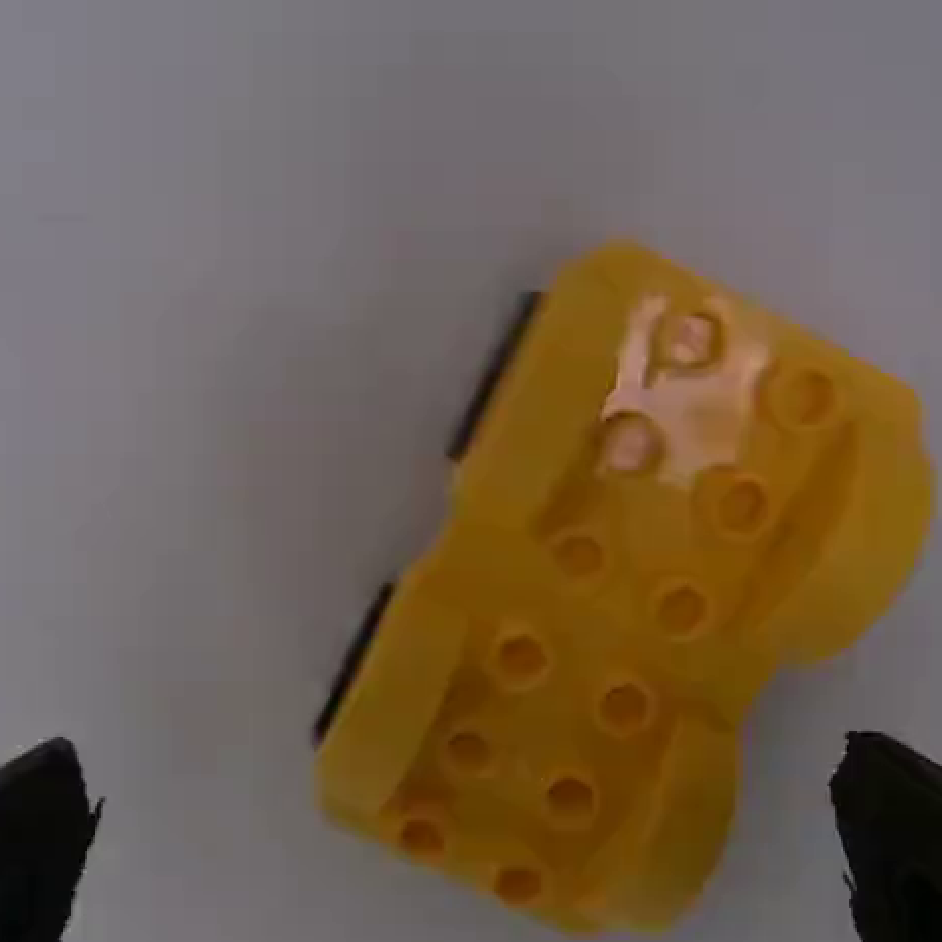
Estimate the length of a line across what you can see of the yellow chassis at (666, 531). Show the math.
True span ≈ 8.9 cm
Edges: (480, 889), (778, 318)
Apparent span = √((778 - 480)² + (889 - 318)²) = 644 px
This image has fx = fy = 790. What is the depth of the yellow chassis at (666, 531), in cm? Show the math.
Distance = focal length · true span / apparent span = 790 · 8.9 / 644 = 10.9 cm
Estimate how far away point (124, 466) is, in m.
0.131
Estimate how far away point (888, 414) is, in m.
0.099
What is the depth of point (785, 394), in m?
0.101
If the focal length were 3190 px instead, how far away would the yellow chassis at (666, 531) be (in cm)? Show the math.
Distance = focal length · true span / apparent span = 3190 · 8.9 / 644 = 44.1 cm
